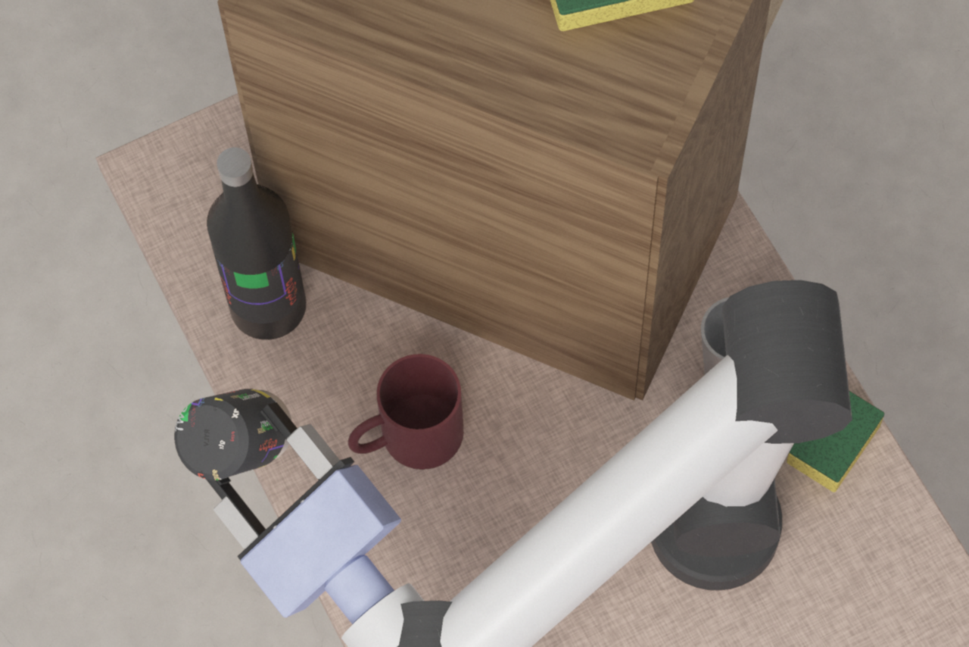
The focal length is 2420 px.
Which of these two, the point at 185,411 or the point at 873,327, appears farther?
the point at 873,327

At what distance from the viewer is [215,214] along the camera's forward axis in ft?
7.216

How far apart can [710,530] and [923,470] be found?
1082 millimetres

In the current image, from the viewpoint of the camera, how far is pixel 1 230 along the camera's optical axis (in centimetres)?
331.8

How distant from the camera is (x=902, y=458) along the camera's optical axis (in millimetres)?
2316

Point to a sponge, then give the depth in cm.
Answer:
(838,447), 228.7 cm

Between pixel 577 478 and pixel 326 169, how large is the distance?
39.0 centimetres

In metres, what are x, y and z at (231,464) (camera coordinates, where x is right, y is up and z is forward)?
(-0.206, -0.114, 1.972)

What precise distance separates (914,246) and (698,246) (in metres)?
1.068

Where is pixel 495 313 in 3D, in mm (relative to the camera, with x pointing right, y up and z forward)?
(10, 10, 2305)

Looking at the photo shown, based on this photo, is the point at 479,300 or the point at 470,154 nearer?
the point at 470,154

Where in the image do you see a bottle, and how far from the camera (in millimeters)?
[255,251], 2204 millimeters

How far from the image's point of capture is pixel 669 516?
1.924 m

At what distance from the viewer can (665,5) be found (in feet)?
6.489

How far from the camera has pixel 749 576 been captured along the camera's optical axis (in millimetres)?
2245

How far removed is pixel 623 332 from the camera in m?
2.214

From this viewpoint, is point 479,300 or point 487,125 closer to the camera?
point 487,125

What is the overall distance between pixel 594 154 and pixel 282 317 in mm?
516

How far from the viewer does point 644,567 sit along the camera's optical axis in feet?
7.470
